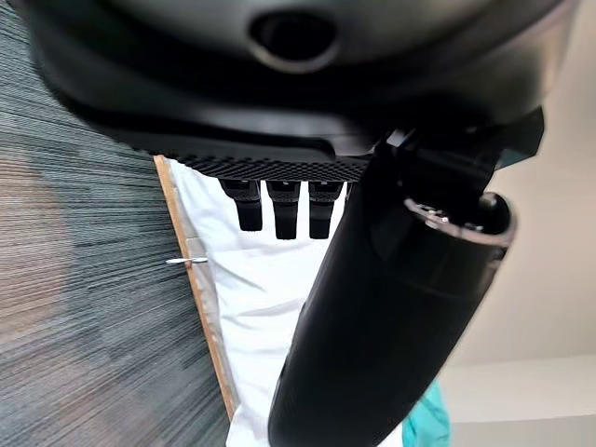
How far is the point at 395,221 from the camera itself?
0.061 meters

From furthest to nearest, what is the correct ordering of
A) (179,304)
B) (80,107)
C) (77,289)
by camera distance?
(179,304) > (77,289) > (80,107)

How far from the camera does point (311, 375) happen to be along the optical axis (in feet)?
0.264

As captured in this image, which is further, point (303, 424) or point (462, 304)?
point (303, 424)

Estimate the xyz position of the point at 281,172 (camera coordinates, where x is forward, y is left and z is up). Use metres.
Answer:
(0.090, 0.009, 0.020)

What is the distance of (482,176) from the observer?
6.4 cm

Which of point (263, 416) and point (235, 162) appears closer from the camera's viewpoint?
point (235, 162)

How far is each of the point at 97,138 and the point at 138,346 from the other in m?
0.549

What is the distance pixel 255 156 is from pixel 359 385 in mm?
66

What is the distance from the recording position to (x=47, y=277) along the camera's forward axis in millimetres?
571

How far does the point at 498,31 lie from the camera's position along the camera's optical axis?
4.3 cm

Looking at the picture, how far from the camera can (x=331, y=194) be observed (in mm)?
143

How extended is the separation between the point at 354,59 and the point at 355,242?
37mm

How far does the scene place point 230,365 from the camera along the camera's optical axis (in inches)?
19.98

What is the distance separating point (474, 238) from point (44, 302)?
2.499 ft

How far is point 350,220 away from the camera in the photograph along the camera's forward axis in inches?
2.74

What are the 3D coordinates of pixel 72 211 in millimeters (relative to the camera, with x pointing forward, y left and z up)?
(649, 548, 52)

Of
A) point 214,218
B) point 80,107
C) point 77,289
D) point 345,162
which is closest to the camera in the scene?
point 80,107

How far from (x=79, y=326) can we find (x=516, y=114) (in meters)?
0.795

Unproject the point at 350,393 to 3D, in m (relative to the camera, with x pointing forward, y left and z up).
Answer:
(0.078, -0.011, -0.044)

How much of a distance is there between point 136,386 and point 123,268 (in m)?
0.288

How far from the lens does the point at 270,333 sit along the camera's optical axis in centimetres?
46.7

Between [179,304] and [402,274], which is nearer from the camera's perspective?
[402,274]
